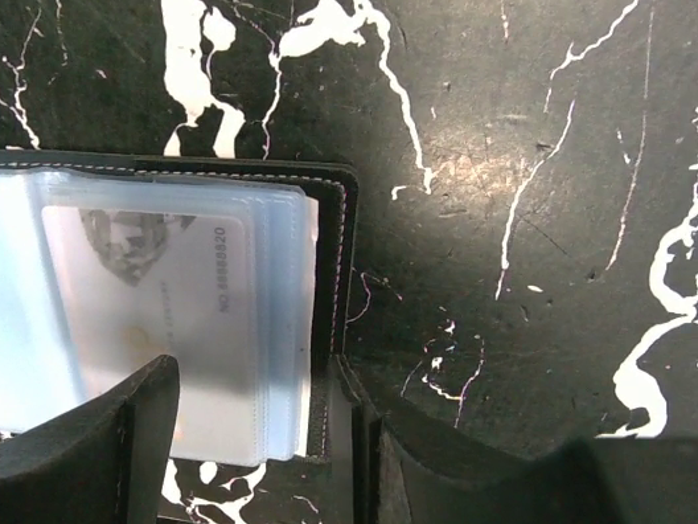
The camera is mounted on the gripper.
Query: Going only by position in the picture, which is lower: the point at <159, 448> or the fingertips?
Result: The point at <159, 448>
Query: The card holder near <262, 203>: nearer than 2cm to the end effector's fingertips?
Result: No
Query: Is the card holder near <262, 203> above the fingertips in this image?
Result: Yes
